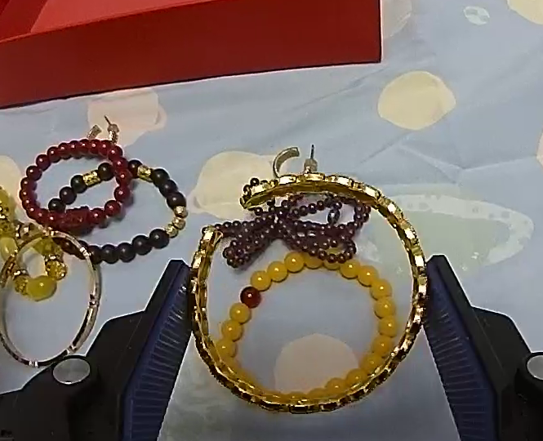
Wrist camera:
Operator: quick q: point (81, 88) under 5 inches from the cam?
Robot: Nope.
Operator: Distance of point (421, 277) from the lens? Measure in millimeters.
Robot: I'd estimate 116 millimeters.
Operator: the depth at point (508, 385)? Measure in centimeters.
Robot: It's roughly 7.3 centimeters from the lens.
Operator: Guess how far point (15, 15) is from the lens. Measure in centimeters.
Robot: Roughly 29.5 centimeters from the viewpoint.
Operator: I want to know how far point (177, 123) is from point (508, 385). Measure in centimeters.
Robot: About 20.0 centimeters apart.
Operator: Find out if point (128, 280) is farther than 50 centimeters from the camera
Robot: Nope.
